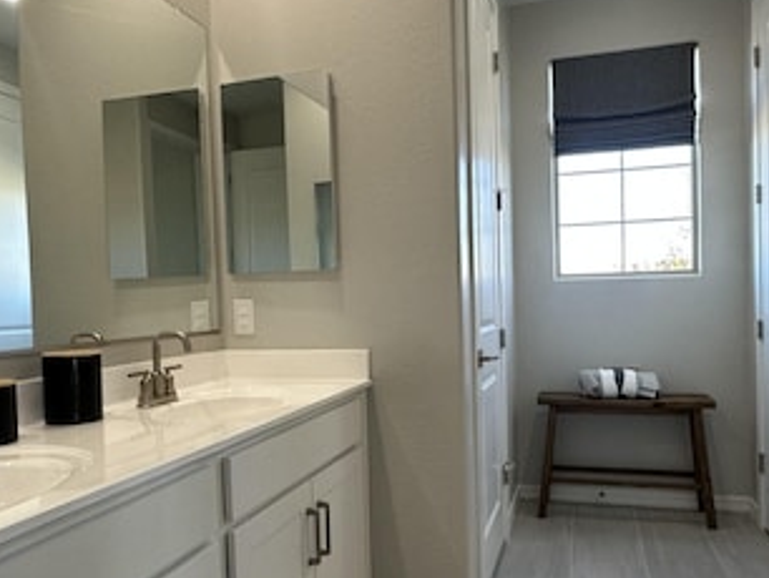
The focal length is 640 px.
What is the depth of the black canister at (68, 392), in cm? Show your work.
Opposite edges: (72, 349), (72, 425)
Physical size ≈ 17.0 cm
Apparent size = 425 - 349 = 76 px
Depth = focal length · physical size / apparent size = 640 · 17.0 / 76 = 143.2 cm
